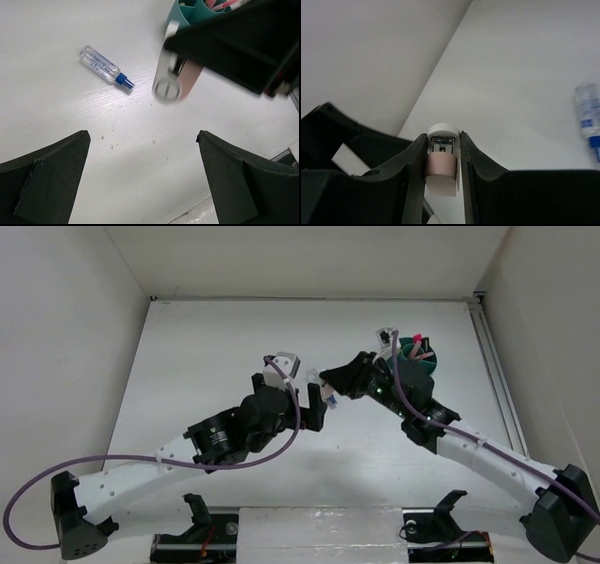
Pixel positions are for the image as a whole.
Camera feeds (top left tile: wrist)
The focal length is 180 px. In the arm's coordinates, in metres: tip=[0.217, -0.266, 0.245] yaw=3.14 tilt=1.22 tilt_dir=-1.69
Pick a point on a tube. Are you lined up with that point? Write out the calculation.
Tube: at (104, 67)
Where the gripper would land if it went straight down: (114, 157)
Offset right in the image: about -0.033 m
Offset up in the image: about 0.182 m
Image right, in the arm's axes = (cos(yaw), sin(yaw)) = (cos(3.14), sin(3.14)) = (-1.000, 0.002)
Image up, in the arm's axes = (-sin(yaw), cos(yaw)) = (-0.002, -1.000)
Move = offset right * image right + offset up * image up = -0.033 * (-1.000, 0.002) + 0.182 * (-0.002, -1.000) = (0.033, -0.182) m
New position = tip + move = (0.217, -0.266) + (0.033, -0.182) = (0.250, -0.448) m
Length of the move = sqrt(0.033^2 + (-0.182)^2) = 0.185 m
Lined up (within 0.02 m)? 0.185 >= 0.02, so no
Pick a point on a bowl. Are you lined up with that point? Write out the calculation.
Bowl: at (186, 15)
Where the gripper would land if it went straight down: (114, 157)
Offset right in the image: about 0.139 m
Offset up in the image: about 0.313 m
Image right, in the arm's axes = (cos(yaw), sin(yaw)) = (cos(3.14), sin(3.14)) = (-1.000, 0.002)
Image up, in the arm's axes = (-sin(yaw), cos(yaw)) = (-0.002, -1.000)
Move = offset right * image right + offset up * image up = 0.139 * (-1.000, 0.002) + 0.313 * (-0.002, -1.000) = (-0.140, -0.313) m
New position = tip + move = (0.217, -0.266) + (-0.140, -0.313) = (0.077, -0.579) m
Length of the move = sqrt((-0.140)^2 + (-0.313)^2) = 0.343 m
Lined up (within 0.02 m)? 0.343 >= 0.02, so no
